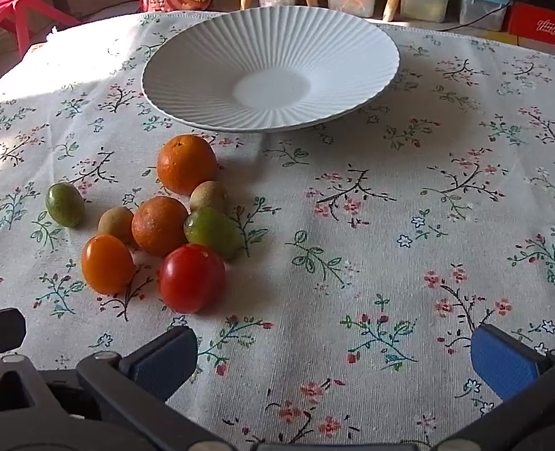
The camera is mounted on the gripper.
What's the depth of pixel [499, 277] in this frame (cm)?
22.5
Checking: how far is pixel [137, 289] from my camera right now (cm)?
24.5
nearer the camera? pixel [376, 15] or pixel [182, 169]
pixel [182, 169]
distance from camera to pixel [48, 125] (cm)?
37.0
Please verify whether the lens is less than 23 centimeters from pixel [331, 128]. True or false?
False
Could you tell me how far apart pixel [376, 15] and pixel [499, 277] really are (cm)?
118.8
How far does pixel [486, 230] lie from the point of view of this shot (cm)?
24.8
